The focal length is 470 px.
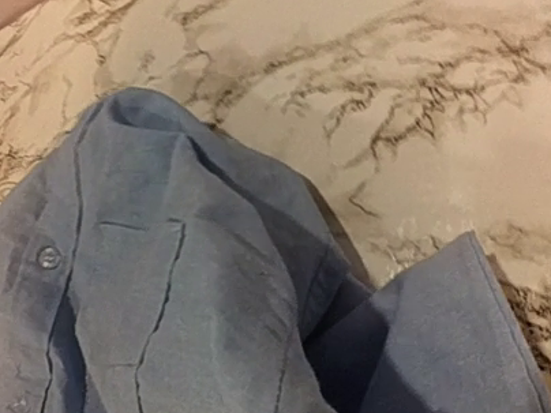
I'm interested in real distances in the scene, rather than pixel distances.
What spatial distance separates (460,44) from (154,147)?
6.44 inches

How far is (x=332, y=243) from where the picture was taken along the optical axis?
204 mm

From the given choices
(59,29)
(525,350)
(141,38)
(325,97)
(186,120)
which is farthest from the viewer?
(59,29)

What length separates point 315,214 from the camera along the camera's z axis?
0.700 ft

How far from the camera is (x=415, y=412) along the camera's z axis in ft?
0.516

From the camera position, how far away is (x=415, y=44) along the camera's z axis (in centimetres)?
21.3

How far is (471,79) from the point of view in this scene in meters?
0.195

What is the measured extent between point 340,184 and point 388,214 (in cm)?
2.8

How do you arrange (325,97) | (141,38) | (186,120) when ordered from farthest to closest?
(141,38) > (186,120) > (325,97)

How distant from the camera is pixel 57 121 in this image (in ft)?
1.171

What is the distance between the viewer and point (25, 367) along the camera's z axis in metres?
0.241

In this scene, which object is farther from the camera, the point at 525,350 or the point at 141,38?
the point at 141,38

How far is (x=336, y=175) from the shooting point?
0.217 meters

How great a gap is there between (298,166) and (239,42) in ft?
0.319

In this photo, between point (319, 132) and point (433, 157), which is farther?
point (319, 132)

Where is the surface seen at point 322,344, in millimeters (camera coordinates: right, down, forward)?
(19, 56, 184)

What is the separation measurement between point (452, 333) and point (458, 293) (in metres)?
0.015

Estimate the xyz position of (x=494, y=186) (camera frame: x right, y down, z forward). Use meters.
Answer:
(0.091, -0.009, 0.179)

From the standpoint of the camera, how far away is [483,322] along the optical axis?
15.9cm

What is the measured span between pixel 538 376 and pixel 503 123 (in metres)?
0.105

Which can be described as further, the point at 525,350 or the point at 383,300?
the point at 383,300

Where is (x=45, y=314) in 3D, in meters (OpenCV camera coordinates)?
(-0.133, 0.062, 0.243)

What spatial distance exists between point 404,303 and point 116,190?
15.9cm
